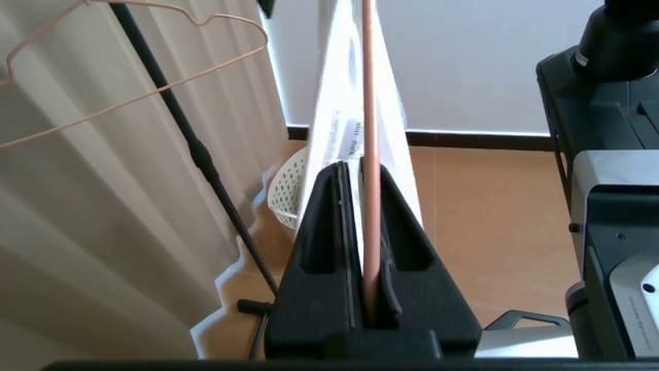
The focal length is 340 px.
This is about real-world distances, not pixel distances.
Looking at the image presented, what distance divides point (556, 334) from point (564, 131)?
673mm

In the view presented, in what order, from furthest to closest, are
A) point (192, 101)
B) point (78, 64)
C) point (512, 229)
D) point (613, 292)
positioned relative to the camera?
point (512, 229) → point (192, 101) → point (78, 64) → point (613, 292)

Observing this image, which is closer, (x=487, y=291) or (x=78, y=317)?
(x=78, y=317)

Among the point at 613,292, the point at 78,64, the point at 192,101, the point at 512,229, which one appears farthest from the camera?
the point at 512,229

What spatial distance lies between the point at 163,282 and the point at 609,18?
1.097m

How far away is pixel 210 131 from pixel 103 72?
432 mm

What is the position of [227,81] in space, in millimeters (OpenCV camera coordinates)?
(-342, -354, 1151)

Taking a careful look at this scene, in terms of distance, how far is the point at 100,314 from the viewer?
76.5cm

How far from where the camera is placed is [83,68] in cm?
63.8

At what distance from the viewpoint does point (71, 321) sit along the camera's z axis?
698 mm

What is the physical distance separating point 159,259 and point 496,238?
118.5 cm

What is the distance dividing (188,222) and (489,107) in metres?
1.302

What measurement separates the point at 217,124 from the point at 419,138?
3.234ft

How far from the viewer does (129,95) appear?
29.45 inches

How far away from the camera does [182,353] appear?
110.4 centimetres

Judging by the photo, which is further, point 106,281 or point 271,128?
point 271,128

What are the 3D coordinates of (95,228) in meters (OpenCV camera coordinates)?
(-0.503, 0.095, 0.724)

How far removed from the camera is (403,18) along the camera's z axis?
1.253 meters

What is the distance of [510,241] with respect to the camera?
1.274 m

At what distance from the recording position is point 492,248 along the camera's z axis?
4.155ft

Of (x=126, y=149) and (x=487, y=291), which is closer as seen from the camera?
(x=126, y=149)

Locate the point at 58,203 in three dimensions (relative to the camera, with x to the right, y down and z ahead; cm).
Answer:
(-51.6, 3.6, 63.8)

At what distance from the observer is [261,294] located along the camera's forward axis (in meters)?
1.295
